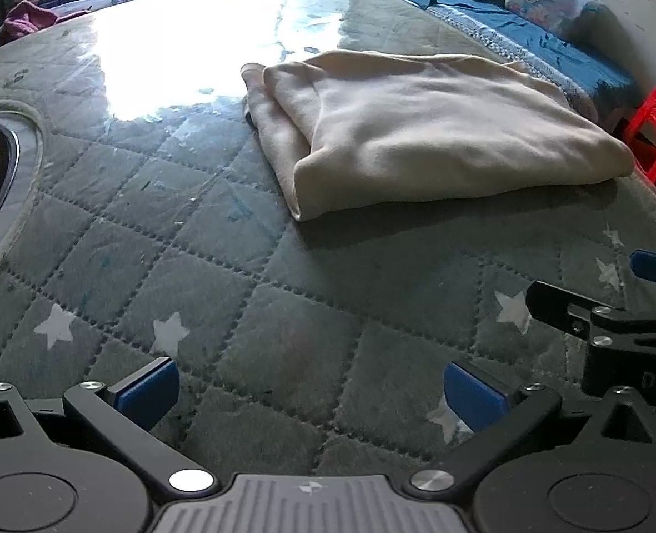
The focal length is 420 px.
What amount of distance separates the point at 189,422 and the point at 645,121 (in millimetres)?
1678

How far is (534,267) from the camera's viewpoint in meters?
0.214

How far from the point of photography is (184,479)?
0.061 metres

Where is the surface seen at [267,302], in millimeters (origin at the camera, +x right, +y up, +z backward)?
(-27, -16, -186)

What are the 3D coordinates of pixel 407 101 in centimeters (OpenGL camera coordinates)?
(5.6, 11.3, -26.5)

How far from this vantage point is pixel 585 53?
1404 millimetres

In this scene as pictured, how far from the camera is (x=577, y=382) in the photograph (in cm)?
17.3

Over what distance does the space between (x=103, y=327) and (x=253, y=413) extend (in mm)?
81

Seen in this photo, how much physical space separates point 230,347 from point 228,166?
11.8cm

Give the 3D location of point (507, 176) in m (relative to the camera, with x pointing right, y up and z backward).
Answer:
(0.111, 0.055, -0.233)

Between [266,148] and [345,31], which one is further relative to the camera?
[345,31]

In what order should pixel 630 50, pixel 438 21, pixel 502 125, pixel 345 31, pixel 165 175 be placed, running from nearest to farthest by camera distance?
pixel 165 175, pixel 502 125, pixel 345 31, pixel 438 21, pixel 630 50

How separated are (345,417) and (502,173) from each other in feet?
0.558

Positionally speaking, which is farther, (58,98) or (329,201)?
(58,98)

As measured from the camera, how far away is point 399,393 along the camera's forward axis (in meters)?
0.166

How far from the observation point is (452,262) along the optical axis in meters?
0.210

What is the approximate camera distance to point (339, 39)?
38.1 cm

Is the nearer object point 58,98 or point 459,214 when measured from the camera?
point 459,214

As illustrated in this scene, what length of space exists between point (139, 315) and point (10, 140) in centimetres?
22.5

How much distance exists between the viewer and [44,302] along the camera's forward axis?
0.561 feet

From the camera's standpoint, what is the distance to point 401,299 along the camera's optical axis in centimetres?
19.4

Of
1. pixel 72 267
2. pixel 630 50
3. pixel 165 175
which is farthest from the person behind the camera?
pixel 630 50

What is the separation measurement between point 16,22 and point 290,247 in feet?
4.935
